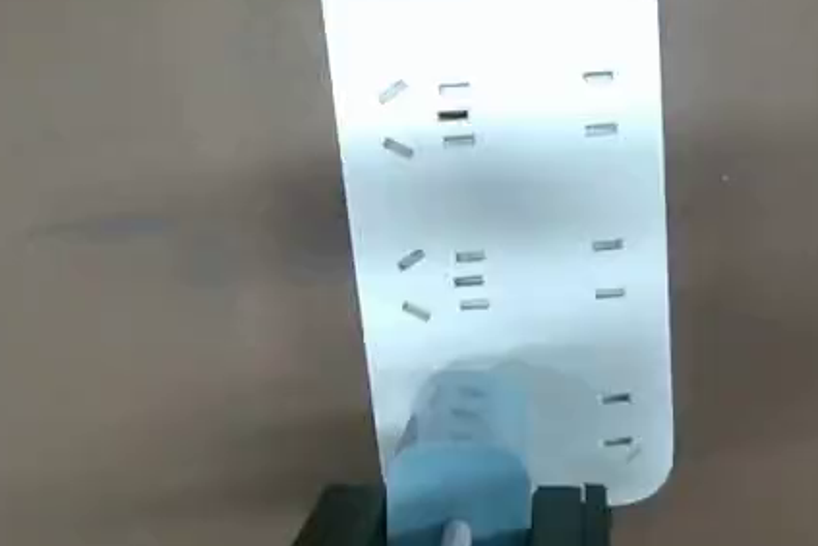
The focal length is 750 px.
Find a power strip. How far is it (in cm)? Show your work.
Pixel: (494, 70)
Endpoints: (343, 165), (662, 152)
Span in the image = sqrt((662 - 343)^2 + (165 - 152)^2) = 319 px
True span ≈ 7.9 cm
Depth = focal length * true span / span in the image = 750 * 7.9 / 319 = 18.6 cm
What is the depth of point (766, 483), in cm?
23.3
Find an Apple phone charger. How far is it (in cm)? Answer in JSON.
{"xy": [459, 485], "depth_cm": 13.0}
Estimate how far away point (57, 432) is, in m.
0.221
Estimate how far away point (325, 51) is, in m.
0.199
